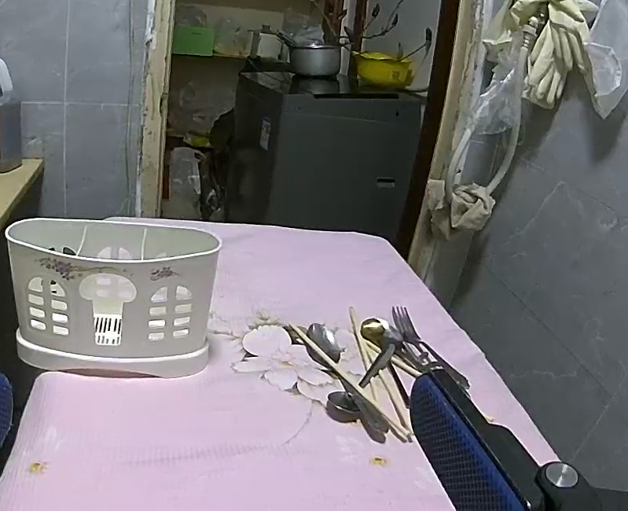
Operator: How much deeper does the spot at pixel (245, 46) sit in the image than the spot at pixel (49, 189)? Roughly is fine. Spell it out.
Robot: One hundred sixteen centimetres
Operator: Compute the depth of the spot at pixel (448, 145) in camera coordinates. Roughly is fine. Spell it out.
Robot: One hundred seventeen centimetres
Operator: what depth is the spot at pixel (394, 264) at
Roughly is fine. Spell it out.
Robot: Seventy-five centimetres
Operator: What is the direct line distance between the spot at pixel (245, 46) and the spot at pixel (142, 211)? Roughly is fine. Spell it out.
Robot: One hundred thirty-seven centimetres
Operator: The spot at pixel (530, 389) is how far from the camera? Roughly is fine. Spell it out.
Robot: One hundred two centimetres
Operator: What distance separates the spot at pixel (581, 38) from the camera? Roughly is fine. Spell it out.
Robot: Seventy-eight centimetres
